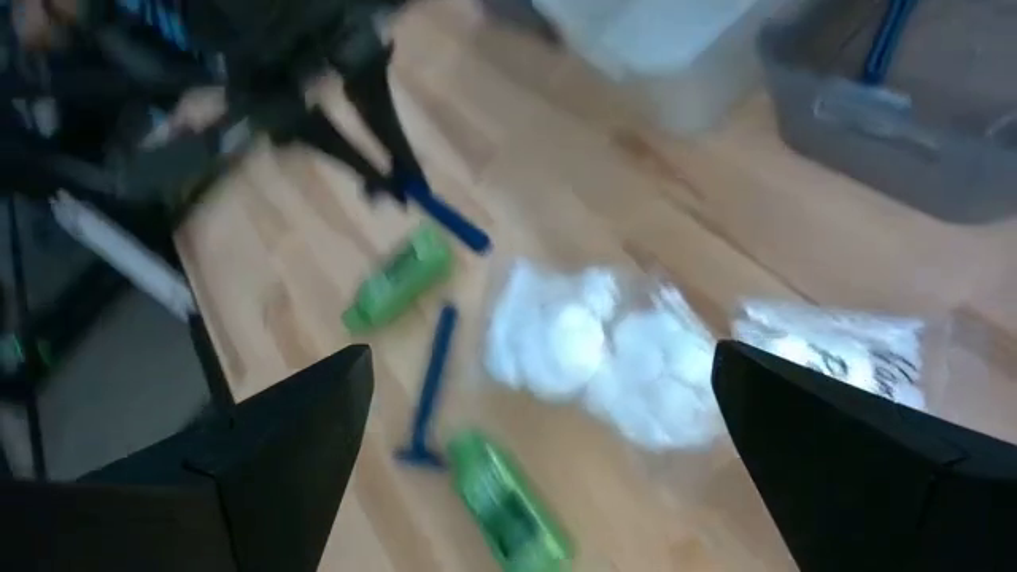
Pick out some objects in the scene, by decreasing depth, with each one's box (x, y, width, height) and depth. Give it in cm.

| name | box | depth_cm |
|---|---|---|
| green bottle | [343, 224, 111, 110] | 37.7 |
| clear plastic bag | [483, 259, 240, 192] | 29.4 |
| green bottle | [448, 431, 127, 141] | 28.3 |
| white plastic bin | [534, 0, 251, 137] | 27.2 |
| clear plastic bag | [733, 300, 214, 112] | 23.7 |
| gray plastic bin | [758, 0, 259, 224] | 20.8 |

